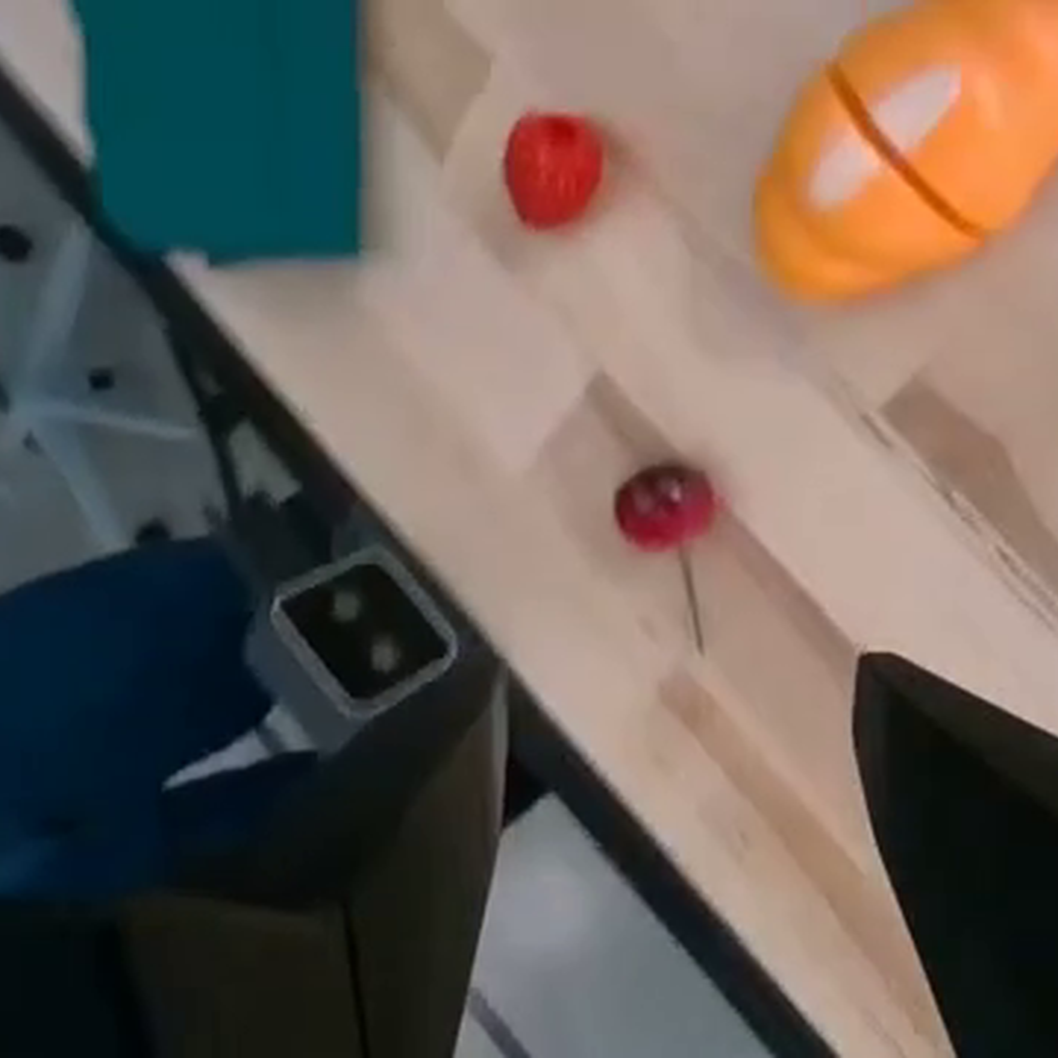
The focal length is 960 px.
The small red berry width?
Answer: around 2.2 cm
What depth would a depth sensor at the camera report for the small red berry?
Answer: around 21.1 cm
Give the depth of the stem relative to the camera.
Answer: around 24.6 cm
